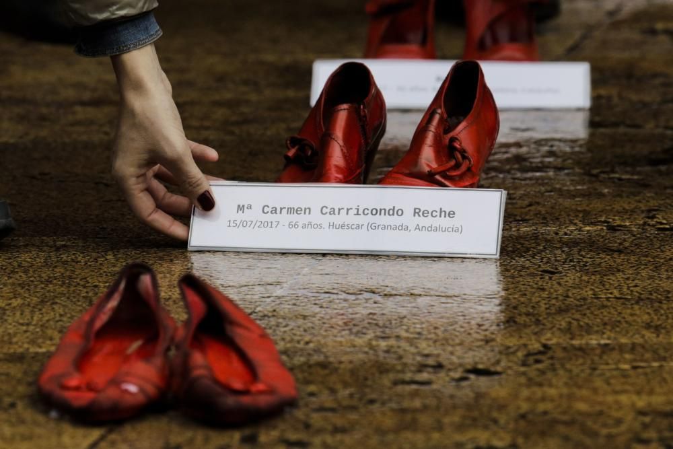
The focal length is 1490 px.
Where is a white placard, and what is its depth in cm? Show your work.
Location: (350, 219)
Endpoints: (194, 219), (501, 222)
Apparent span = √((501 - 194)² + (222 - 219)²) = 307 px
Physical span ≈ 30.1 cm
Distance = focal length × physical span / apparent span = 1490 × 30.1 / 307 = 146.1 cm
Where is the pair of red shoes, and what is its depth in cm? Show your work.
Location: (147, 368)
Endpoints: (56, 350), (284, 366)
Apparent span = √((284 - 56)² + (366 - 350)²) = 229 px
Physical span ≈ 18.3 cm
Distance = focal length × physical span / apparent span = 1490 × 18.3 / 229 = 119.1 cm
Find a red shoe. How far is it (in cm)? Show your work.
Location: (113, 353)
Endpoints: (75, 417), (156, 279)
Apparent span = √((156 - 75)² + (417 - 279)²) = 160 px
Physical span ≈ 12.9 cm
Distance = focal length × physical span / apparent span = 1490 × 12.9 / 160 = 120.1 cm
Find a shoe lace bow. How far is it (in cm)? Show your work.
Location: (455, 158)
Endpoints: (447, 175), (459, 138)
Apparent span = √((459 - 447)² + (175 - 138)²) = 39 px
Physical span ≈ 3.9 cm
Distance = focal length × physical span / apparent span = 1490 × 3.9 / 39 = 149.0 cm
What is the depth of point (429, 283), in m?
1.396
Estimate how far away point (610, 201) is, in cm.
165.0
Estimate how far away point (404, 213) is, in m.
1.455
